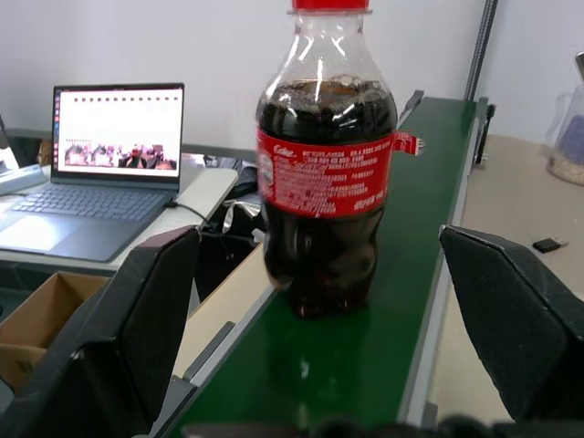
Camera-to-green conveyor at (365,337) range? Use cm. Say it as you would aloud.
Seventeen centimetres
How much more depth does the spot at (45,203) have than the cola bottle at (326,173)? Use cm. Say it as you would aloud.
Sixty-two centimetres
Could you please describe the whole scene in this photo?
A clear plastic bottle of dark soda with a red label and red cap stands on a green conveyor belt, between two black gripper fingers. To the left, an open laptop with its screen on sits on a table, with an open cardboard box lower down. A pale wall fills the background, and a light-colored tabletop lies to the right of the belt.
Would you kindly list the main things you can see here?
I can see a bottle of dark soda, a green conveyor belt, an open laptop, a cardboard box, two black gripper fingers, a small black object on the table and part of a clear container.
